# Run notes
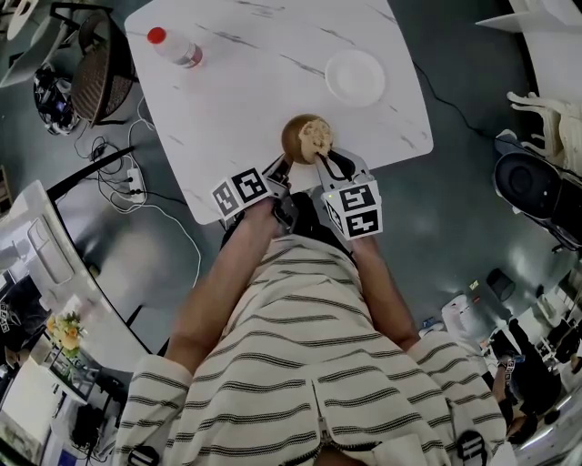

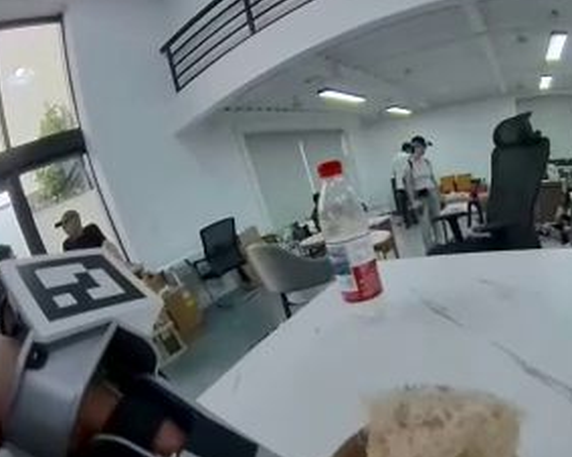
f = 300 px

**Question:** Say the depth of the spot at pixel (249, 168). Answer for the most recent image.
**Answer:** 5.36 meters.

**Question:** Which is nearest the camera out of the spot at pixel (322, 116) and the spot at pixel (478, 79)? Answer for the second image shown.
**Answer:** The spot at pixel (478, 79).

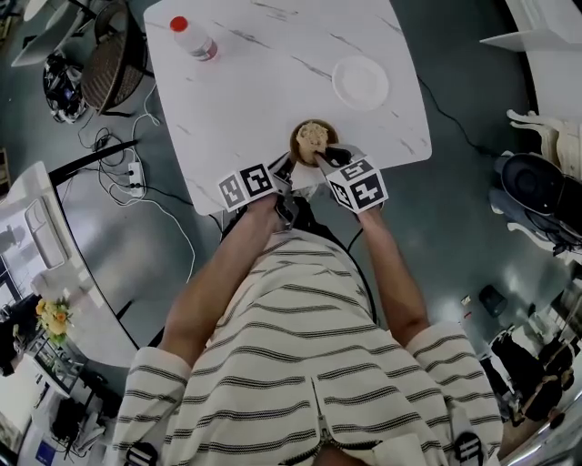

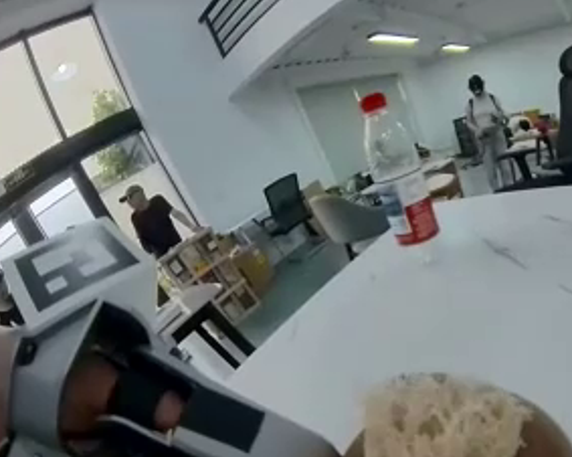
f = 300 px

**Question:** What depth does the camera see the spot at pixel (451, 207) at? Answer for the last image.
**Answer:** 0.57 meters.

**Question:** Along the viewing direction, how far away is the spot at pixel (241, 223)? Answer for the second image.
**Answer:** 5.09 meters.

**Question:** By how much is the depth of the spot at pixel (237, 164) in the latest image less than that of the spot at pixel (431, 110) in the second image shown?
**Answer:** 1.15 meters.

